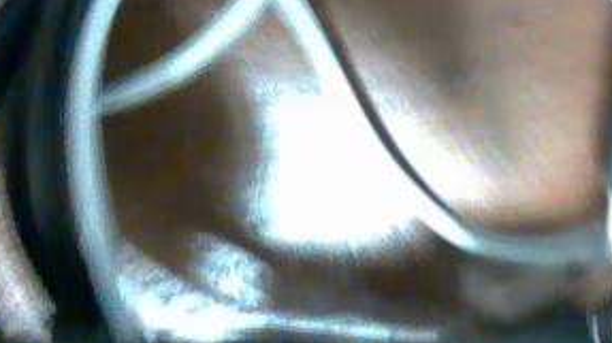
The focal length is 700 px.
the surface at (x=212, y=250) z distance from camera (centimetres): 12
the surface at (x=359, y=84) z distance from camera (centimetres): 11
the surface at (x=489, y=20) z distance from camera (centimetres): 10
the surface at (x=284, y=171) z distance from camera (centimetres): 11
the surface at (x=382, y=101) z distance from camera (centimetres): 11
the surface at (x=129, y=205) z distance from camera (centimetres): 11
